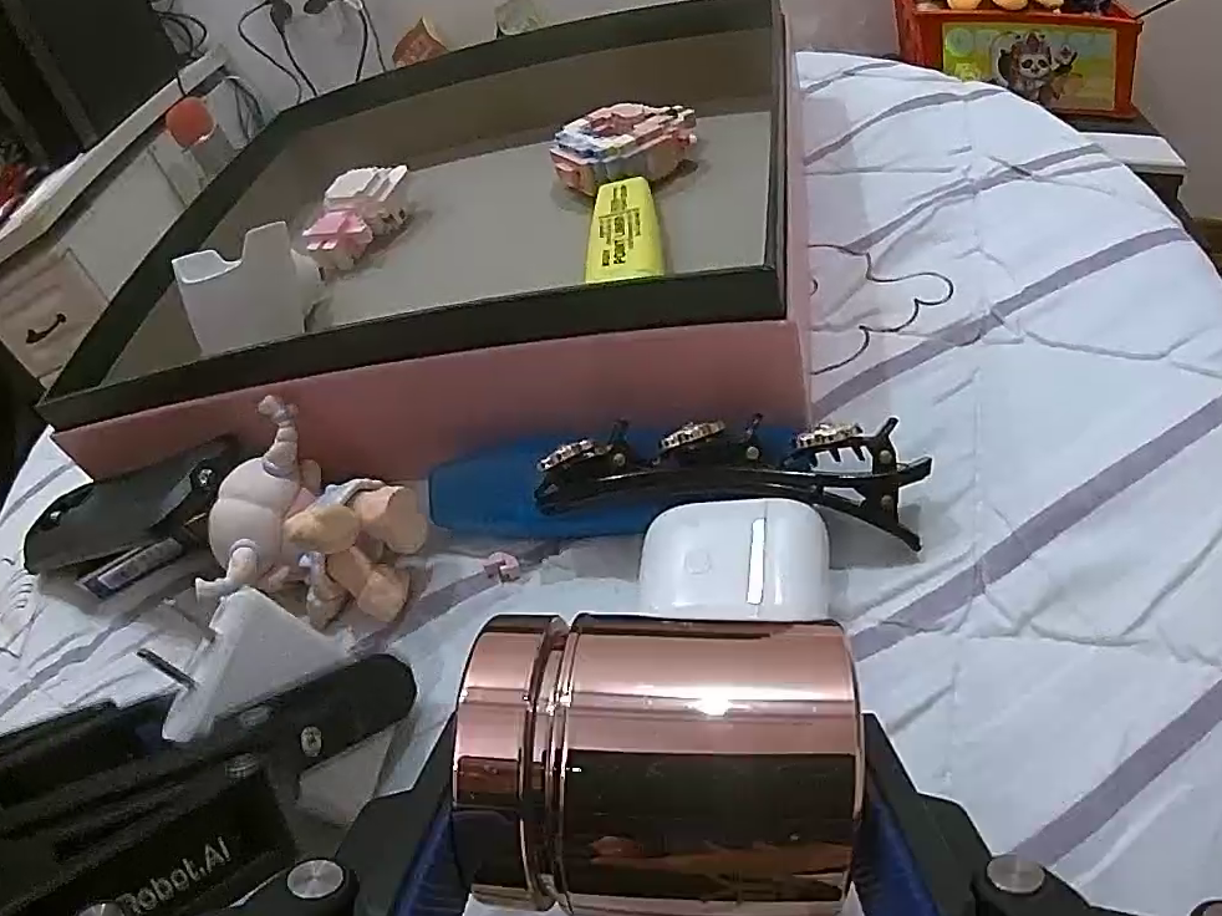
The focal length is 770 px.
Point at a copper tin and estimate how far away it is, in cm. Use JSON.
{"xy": [635, 767], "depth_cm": 9.4}
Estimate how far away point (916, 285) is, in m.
0.226
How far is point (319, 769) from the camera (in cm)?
15.3
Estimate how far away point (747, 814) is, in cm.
9.3
